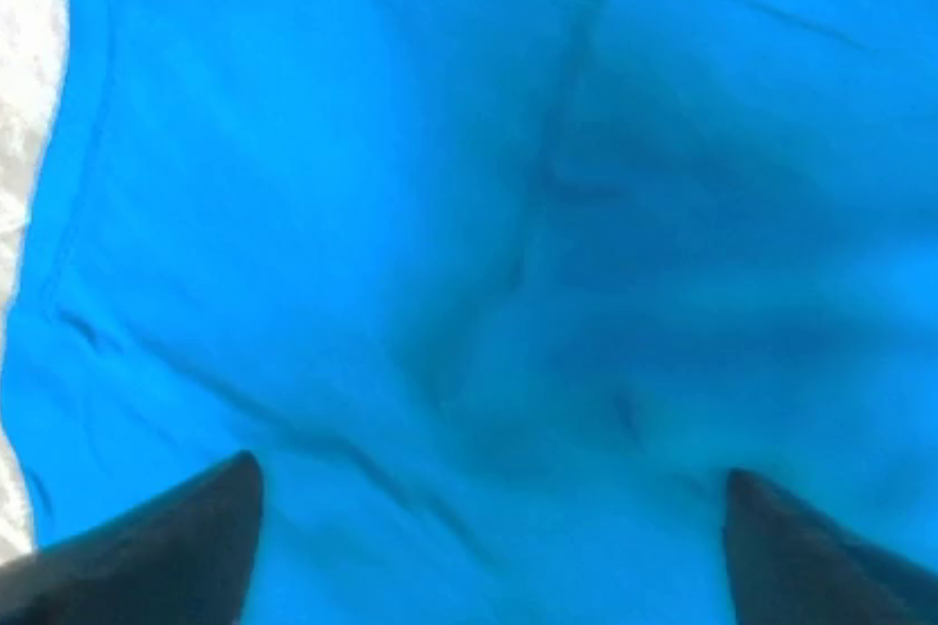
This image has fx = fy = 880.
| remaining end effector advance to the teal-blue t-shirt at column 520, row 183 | 2.6 inches |
